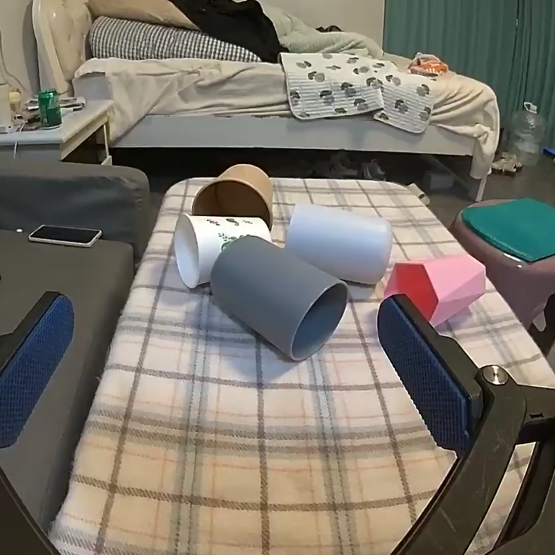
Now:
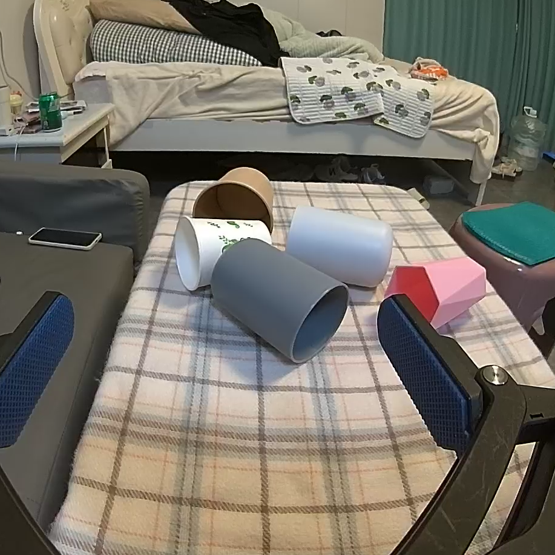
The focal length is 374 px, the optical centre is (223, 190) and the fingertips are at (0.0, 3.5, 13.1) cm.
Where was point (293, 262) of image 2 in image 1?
[292, 260]
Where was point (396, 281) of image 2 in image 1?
[395, 278]
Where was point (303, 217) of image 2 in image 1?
[302, 214]
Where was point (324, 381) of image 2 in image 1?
[323, 379]
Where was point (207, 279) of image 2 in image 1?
[206, 276]
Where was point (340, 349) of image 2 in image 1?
[339, 347]
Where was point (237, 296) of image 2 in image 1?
[237, 294]
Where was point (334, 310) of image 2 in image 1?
[334, 307]
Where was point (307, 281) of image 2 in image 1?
[306, 278]
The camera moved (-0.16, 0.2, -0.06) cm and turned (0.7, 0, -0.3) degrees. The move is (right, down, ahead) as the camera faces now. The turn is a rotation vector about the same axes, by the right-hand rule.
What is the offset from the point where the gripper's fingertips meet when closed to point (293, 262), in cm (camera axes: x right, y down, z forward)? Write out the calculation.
In image 1: (292, 260)
Lens distortion: small
Corrected for the turn = (292, 260) rotated by (-0.7, 0, 0.3) degrees = (292, 265)
Shift in y = 265 - 262 = 3 px, too small to triangulate
Depth ~ 28.9 cm
Right of the camera ~ 5.5 cm
Down from the camera ~ 5.7 cm
Offset = (right, down, depth) - fingertips = (5.5, 5.7, 28.9) - (0.0, 3.5, 13.1) = (5.5, 2.2, 15.8) cm
Between the fingers? no
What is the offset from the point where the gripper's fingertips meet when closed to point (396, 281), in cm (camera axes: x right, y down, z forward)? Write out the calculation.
In image 1: (395, 278)
Lens distortion: too large to triangulate
Depth ~ 30.5 cm
Right of the camera ~ 15.6 cm
Down from the camera ~ 8.2 cm
Offset = (right, down, depth) - fingertips = (15.6, 8.2, 30.5) - (0.0, 3.5, 13.1) = (15.6, 4.7, 17.4) cm
Between the fingers? no
